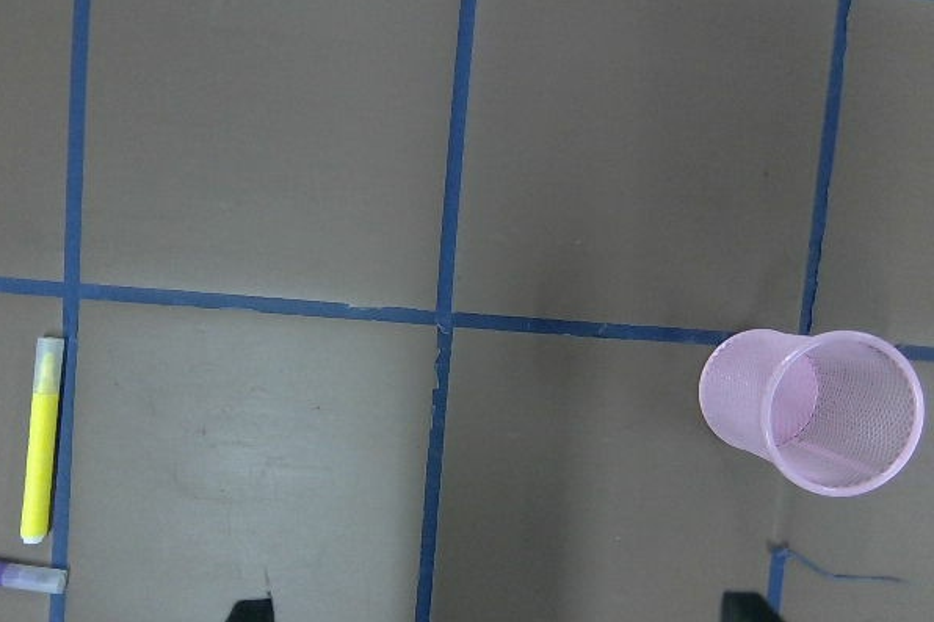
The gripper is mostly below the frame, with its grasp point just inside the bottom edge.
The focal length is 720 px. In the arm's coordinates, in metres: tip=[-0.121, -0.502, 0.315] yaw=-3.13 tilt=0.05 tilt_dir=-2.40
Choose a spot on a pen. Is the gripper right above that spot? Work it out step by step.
Pen: at (44, 417)
Spot straight below the gripper: (438, 402)
Error right in the image ≈ -0.252 m
Error up in the image ≈ -0.004 m
Image right, in the arm's axes = (cos(yaw), sin(yaw)) = (cos(-3.13), sin(-3.13)) = (-1.000, -0.012)
Image up, in the arm's axes = (-sin(yaw), cos(yaw)) = (0.012, -1.000)
Move = error right · image right + error up · image up = -0.252 · (-1.000, -0.012) + (-0.004) · (0.012, -1.000) = (0.252, 0.007) m
Target = tip + move = (-0.121, -0.502) + (0.252, 0.007) = (0.131, -0.495) m
Distance to move = √(0.252² + 0.007²) = 0.252 m
Lined up (within 0.02 m)? 0.252 ≥ 0.02, so no
